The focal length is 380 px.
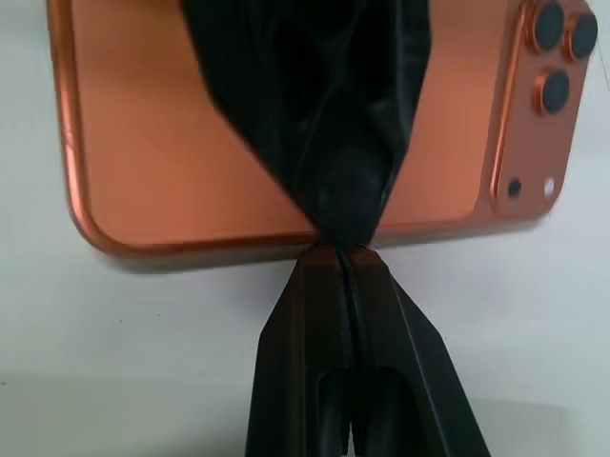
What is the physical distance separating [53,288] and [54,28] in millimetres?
54

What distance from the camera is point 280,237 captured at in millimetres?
90

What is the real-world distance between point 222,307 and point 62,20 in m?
0.070

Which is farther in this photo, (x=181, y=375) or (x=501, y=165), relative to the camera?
(x=501, y=165)

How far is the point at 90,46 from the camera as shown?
0.075m

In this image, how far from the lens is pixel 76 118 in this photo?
0.252 feet

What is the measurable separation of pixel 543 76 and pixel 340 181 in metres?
0.092

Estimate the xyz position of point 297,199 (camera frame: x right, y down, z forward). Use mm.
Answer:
(0, -7, 88)

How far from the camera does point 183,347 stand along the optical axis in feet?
0.289

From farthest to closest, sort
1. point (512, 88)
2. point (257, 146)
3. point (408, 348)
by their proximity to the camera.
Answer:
point (512, 88), point (257, 146), point (408, 348)

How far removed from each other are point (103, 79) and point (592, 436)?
0.633 feet

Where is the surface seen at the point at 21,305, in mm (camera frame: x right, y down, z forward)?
(-58, 16, 78)

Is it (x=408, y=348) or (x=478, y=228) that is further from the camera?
(x=478, y=228)

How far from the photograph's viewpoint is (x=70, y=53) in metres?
0.075

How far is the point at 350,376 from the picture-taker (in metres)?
0.058

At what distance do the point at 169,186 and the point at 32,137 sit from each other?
2.9cm

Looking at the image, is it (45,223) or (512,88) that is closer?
(45,223)

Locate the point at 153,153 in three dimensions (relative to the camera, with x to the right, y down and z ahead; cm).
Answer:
(-3.1, -1.6, 7.9)

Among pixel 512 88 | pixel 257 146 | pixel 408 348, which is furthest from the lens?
pixel 512 88

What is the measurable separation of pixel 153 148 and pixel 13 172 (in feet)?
0.094

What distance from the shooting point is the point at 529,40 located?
0.118 meters

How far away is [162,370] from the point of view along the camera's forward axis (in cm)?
8.6

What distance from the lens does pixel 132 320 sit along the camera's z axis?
8.5 centimetres
